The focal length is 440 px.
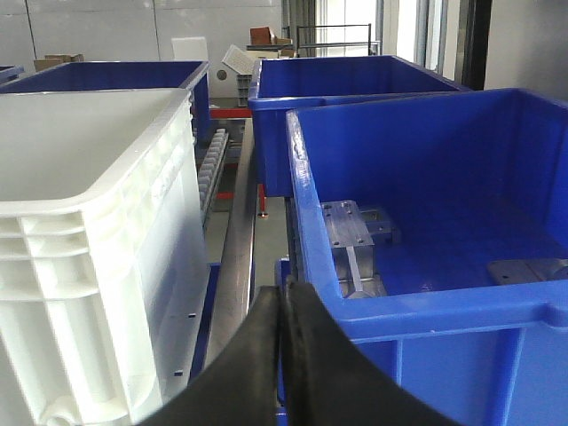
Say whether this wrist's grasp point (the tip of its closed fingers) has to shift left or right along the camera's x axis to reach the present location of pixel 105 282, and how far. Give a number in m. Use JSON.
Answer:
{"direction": "left", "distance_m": 0.093}

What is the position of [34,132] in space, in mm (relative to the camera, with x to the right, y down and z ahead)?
(-287, -80, 506)

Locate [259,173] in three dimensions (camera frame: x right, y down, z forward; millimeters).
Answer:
(-45, -53, 805)

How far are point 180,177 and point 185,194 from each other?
34 mm

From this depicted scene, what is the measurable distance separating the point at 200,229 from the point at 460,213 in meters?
0.419

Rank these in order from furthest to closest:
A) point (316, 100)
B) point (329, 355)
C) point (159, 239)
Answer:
point (316, 100)
point (159, 239)
point (329, 355)

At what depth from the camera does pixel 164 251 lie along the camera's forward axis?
399 millimetres

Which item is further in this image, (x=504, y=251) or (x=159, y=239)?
(x=504, y=251)

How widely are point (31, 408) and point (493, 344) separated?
0.267 m

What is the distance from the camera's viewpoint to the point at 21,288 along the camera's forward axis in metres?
0.220

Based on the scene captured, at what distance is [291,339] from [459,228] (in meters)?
0.618

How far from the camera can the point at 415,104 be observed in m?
0.683

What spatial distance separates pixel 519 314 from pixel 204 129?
3.106 ft

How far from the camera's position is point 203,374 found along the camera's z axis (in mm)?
75

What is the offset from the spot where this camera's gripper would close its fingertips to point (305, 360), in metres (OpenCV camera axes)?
(0.004, -0.002, -0.042)

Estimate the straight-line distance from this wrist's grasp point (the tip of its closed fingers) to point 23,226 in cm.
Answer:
14.3

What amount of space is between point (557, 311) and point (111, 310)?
23.4cm

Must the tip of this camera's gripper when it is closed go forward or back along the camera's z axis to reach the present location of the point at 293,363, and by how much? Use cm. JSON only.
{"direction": "back", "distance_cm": 3.5}

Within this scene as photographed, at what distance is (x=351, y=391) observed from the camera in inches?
2.65

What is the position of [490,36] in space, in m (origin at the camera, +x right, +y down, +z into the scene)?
(0.432, -0.348, 0.922)

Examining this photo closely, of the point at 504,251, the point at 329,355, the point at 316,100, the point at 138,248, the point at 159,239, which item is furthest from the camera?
the point at 316,100

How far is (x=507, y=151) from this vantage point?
707 mm

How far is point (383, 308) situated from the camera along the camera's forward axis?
23.5cm

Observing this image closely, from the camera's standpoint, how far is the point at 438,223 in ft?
2.211

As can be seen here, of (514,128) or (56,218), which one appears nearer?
(56,218)

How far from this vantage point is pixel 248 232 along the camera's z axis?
613 millimetres
